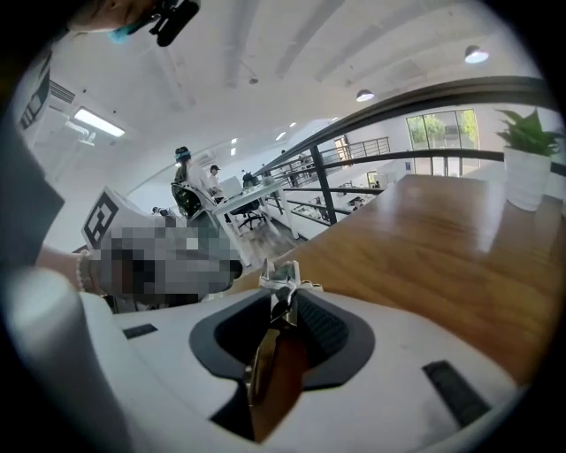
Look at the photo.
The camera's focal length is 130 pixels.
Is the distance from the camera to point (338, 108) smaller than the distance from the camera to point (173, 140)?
no

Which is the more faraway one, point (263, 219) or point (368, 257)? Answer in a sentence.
Point (263, 219) is the farther one.

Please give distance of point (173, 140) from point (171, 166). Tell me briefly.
0.71 metres or so.

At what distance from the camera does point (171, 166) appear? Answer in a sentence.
That's 2.77 metres.

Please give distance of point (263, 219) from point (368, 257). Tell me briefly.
About 2.97 metres apart.

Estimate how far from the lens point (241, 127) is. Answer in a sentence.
I'd say 3.11 metres.

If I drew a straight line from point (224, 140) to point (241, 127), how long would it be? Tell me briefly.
0.60 metres

